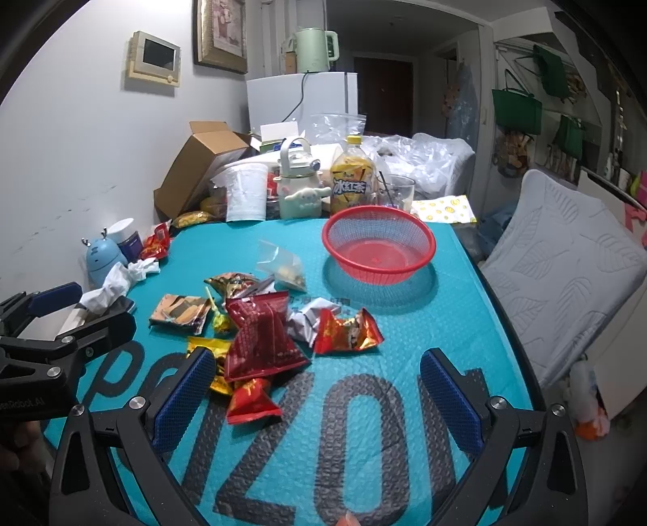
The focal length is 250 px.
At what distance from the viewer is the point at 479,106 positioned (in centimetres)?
132.3

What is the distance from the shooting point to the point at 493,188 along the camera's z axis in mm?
1583

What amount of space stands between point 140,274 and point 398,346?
44.7cm

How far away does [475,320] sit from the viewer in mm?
298

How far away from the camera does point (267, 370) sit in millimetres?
234

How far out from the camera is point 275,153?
56.0 centimetres

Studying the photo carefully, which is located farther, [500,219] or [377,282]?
[500,219]

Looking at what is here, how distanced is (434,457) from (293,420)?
0.14 meters

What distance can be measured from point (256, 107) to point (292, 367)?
3.757 ft

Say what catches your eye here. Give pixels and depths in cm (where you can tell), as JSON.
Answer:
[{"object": "orange-red foil packet", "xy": [349, 331], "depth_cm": 27.4}, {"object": "large dark red snack bag", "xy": [261, 338], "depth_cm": 23.6}, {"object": "red plastic mesh basket", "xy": [378, 234]}]

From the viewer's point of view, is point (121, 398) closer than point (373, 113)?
Yes

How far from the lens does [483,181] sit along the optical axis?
5.251ft

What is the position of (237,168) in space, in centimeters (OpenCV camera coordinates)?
(-17.9, -23.8, 49.4)

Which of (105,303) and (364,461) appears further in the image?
(105,303)

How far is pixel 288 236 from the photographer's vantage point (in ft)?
1.57

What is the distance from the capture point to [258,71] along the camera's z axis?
114.2 centimetres

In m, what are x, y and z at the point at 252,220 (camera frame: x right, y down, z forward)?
(-0.146, -0.123, 0.527)

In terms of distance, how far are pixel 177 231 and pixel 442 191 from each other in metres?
0.73
